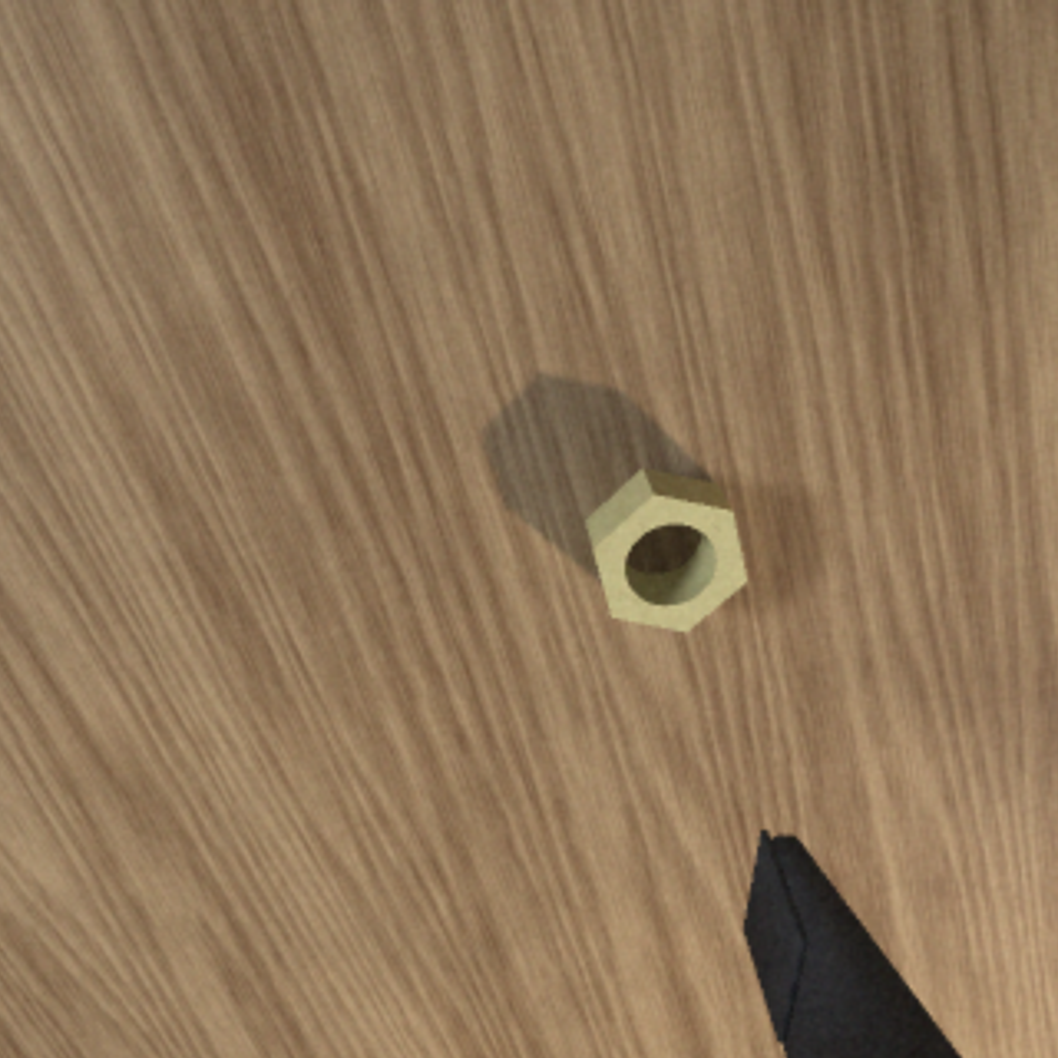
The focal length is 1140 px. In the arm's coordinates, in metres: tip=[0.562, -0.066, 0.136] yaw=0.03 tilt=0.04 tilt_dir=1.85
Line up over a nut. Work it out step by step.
Nut: pixel (682, 583)
Going straight down, the gripper lands at: (394, 546)
Error right in the image ~ 0.056 m
Error up in the image ~ -0.006 m
Image right, in the arm's axes = (cos(yaw), sin(yaw)) = (cos(0.03), sin(0.03)) = (1.000, 0.030)
Image up, in the arm's axes = (-sin(yaw), cos(yaw)) = (-0.030, 1.000)
Move = error right * image right + error up * image up = 0.056 * (1.000, 0.030) + (-0.006) * (-0.030, 1.000) = (0.056, -0.004) m
Goal = tip + move = (0.562, -0.066) + (0.056, -0.004) = (0.618, -0.070) m
Distance to move = sqrt(0.056**2 + (-0.004)**2) = 0.056 m
Lined up before moving (within 0.02 m)? 0.056 >= 0.02, so no
